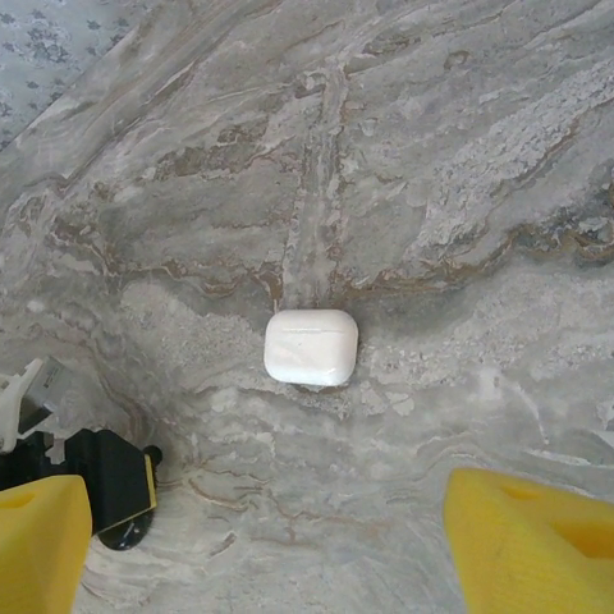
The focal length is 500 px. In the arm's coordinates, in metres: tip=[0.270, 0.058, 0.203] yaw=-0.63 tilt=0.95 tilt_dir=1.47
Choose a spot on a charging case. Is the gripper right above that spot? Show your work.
Charging case: at (311, 347)
Going straight down, the gripper lands at: (492, 482)
Offset right in the picture ≈ -0.084 m
Offset up in the picture ≈ 0.075 m
Picture right, in the arm's axes = (cos(yaw), sin(yaw)) = (cos(-0.63), sin(-0.63)) = (0.808, -0.589)
Picture up, in the arm's axes = (-sin(yaw), cos(yaw)) = (0.589, 0.808)
Move = offset right * picture right + offset up * picture up = -0.084 * (0.808, -0.589) + 0.075 * (0.589, 0.808) = (-0.024, 0.110) m
Target = tip + move = (0.270, 0.058) + (-0.024, 0.110) = (0.246, 0.168) m
Length of the move = sqrt((-0.024)^2 + 0.110^2) = 0.113 m
Lined up (within 0.02 m)? 0.113 >= 0.02, so no
